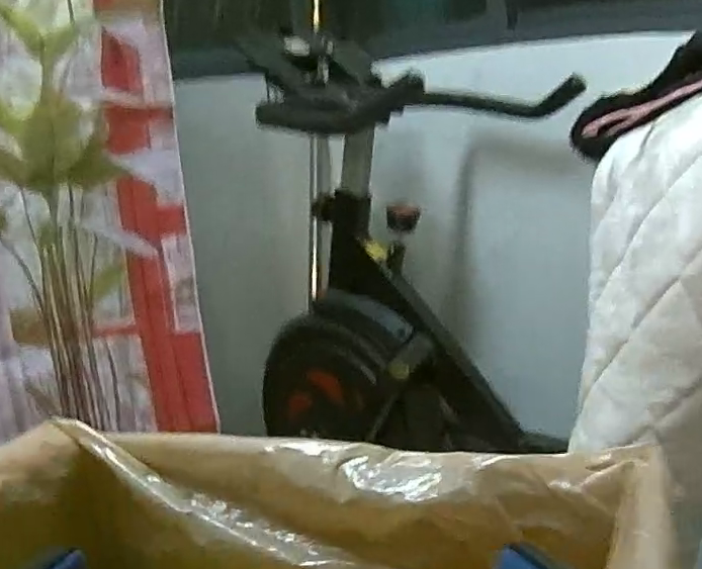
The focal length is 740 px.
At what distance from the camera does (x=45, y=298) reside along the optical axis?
3.451ft

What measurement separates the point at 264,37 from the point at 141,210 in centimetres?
43.5

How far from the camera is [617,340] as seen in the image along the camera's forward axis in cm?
74.6

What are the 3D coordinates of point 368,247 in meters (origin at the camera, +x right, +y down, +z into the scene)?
(0.030, -0.064, 1.296)

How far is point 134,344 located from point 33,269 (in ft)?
0.676

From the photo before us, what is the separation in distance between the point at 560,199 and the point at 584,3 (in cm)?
44.6

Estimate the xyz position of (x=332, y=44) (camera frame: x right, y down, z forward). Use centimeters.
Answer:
(-3.1, -46.1, 140.5)

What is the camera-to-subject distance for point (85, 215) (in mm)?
1084

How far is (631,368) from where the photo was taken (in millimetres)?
721

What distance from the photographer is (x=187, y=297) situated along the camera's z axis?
1.209m

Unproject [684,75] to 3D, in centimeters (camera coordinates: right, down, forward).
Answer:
(41.3, -26.7, 85.3)

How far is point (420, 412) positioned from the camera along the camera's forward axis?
124.2 centimetres

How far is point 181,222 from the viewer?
1194 millimetres

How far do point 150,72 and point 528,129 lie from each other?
0.670 meters

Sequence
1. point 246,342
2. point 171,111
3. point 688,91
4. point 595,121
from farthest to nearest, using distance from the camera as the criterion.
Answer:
1. point 246,342
2. point 171,111
3. point 595,121
4. point 688,91

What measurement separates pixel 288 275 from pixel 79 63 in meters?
0.678

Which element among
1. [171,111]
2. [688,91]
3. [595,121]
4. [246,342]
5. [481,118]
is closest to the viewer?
[688,91]

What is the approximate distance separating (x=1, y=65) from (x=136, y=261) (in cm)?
37.2

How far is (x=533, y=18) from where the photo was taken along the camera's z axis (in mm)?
1487

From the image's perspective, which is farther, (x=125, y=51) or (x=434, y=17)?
(x=434, y=17)

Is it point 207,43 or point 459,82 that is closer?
point 459,82

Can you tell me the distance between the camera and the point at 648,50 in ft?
3.804

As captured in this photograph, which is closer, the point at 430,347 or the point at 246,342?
the point at 430,347
